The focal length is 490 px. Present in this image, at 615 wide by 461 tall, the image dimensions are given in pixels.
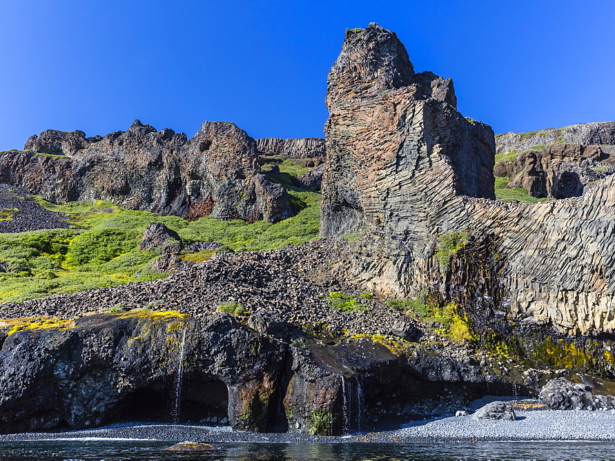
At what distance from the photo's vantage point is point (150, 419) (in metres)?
19.1

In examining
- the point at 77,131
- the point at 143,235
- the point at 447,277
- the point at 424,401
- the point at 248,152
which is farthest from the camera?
the point at 77,131

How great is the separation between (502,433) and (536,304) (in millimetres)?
8460

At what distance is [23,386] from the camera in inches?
671

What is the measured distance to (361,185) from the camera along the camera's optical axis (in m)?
30.2

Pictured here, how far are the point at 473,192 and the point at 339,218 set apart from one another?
32.9ft

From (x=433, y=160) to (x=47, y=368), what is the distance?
2094 centimetres

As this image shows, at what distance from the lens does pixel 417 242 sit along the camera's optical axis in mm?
26665

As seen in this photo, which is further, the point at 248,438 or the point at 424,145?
the point at 424,145

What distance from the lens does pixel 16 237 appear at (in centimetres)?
4428

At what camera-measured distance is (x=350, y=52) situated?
37.4 metres

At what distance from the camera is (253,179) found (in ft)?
179

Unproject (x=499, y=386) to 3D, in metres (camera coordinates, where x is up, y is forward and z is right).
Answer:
(-6.37, 19.94, 7.83)

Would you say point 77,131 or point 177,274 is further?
point 77,131

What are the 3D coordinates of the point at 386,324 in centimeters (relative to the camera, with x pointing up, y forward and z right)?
(-446, 2347, 376)

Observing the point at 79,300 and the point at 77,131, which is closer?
the point at 79,300

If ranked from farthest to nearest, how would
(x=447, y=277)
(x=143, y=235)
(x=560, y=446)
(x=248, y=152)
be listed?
(x=248, y=152)
(x=143, y=235)
(x=447, y=277)
(x=560, y=446)

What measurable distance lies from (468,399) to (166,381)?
1187 centimetres

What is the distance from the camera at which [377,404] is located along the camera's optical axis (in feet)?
61.9

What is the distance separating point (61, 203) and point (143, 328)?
2070 inches

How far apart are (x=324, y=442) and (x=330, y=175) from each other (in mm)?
23823

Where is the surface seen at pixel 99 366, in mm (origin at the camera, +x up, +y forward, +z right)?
(-4965, 18205, -7587)

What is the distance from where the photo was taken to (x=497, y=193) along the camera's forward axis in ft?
181
